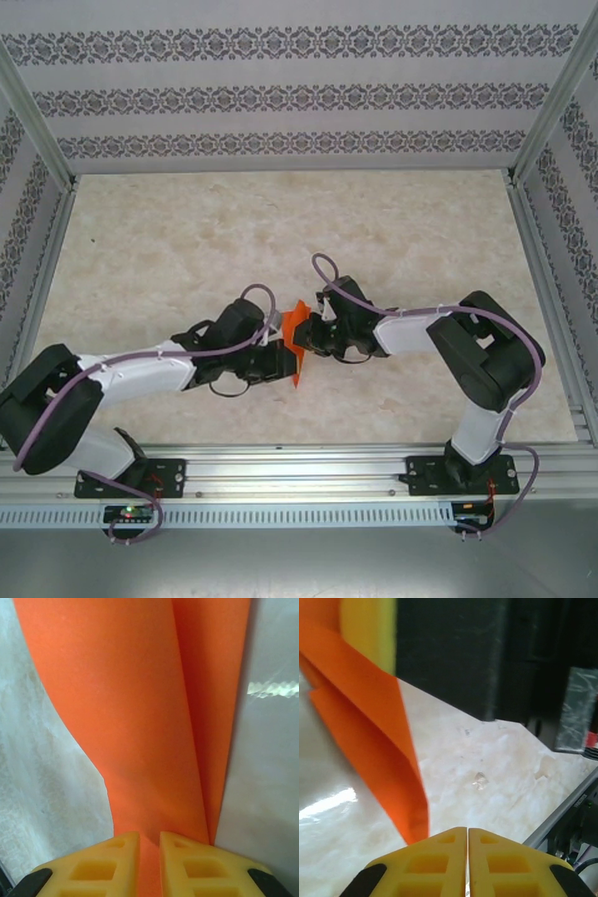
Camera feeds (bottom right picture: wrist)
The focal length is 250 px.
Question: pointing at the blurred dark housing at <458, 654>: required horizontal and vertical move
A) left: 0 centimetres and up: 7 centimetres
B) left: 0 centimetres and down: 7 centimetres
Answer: A

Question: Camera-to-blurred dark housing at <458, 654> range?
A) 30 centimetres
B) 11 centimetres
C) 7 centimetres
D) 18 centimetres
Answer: C

